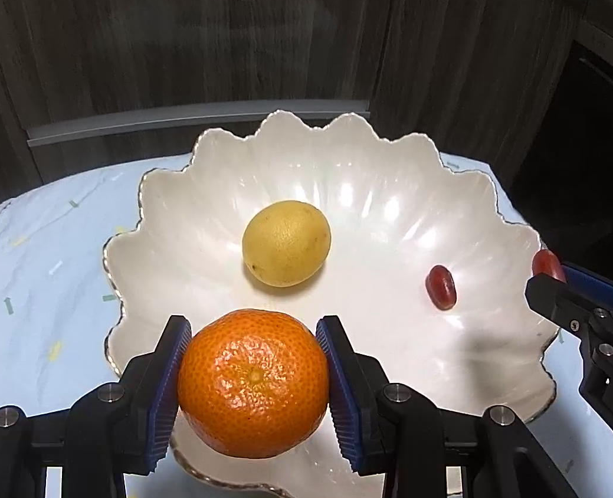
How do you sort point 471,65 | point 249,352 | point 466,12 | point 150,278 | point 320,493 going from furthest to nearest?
point 471,65 > point 466,12 > point 150,278 > point 320,493 > point 249,352

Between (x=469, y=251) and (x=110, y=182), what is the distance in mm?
320

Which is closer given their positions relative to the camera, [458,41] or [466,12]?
[466,12]

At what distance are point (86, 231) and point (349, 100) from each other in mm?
456

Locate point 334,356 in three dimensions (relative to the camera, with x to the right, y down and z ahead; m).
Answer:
(0.008, 0.029, 0.096)

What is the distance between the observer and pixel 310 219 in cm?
22.7

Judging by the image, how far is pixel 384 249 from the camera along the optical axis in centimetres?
28.6

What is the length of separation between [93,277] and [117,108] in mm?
350

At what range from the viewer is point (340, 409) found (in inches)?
3.40

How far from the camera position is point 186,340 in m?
0.104

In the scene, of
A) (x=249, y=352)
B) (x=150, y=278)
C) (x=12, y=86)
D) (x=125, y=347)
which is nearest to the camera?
(x=249, y=352)

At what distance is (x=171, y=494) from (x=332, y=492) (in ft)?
0.301

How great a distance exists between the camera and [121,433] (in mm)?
61

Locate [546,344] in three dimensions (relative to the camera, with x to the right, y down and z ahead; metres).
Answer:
(0.149, 0.059, 0.182)

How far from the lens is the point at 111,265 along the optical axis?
0.567 ft

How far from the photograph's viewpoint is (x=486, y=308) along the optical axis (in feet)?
0.791

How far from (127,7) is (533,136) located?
0.790m

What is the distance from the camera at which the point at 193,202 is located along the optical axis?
0.800ft

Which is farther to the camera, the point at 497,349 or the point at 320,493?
the point at 497,349

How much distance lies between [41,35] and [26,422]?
1.711 feet

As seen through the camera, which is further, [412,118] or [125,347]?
[412,118]

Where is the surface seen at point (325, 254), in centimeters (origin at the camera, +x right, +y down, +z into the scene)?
(1.3, 0.3, 23.9)

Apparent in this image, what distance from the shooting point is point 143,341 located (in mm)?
167
